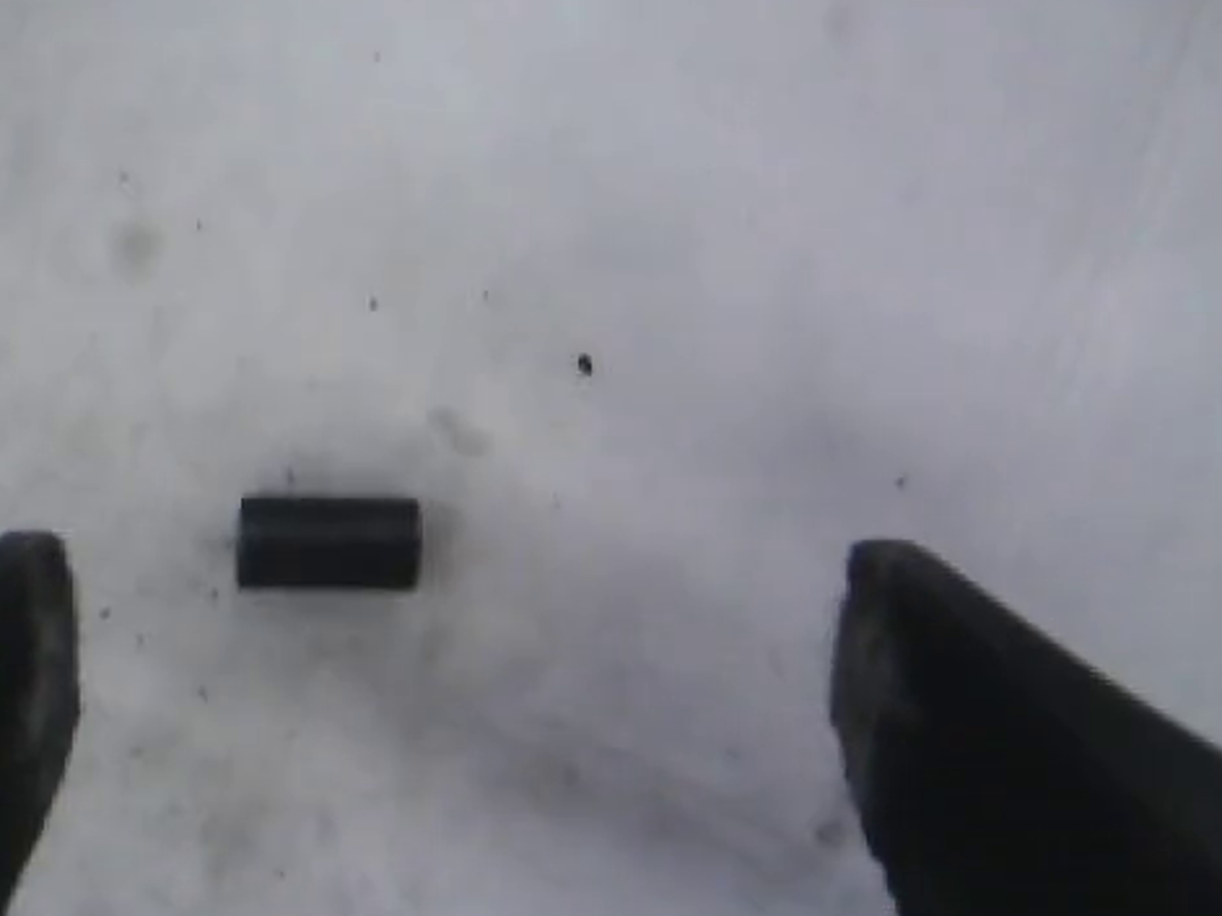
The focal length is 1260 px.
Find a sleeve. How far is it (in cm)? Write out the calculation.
Location: (330, 541)
Endpoints: (237, 542), (421, 542)
Span in the image = 421 − 237 = 184 px
Real span ≈ 3.3 cm
Depth = focal length × real span / span in the image = 1260 × 3.3 / 184 = 22.6 cm
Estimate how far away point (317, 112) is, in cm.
24.8
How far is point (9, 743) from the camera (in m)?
0.101
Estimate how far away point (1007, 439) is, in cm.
26.5
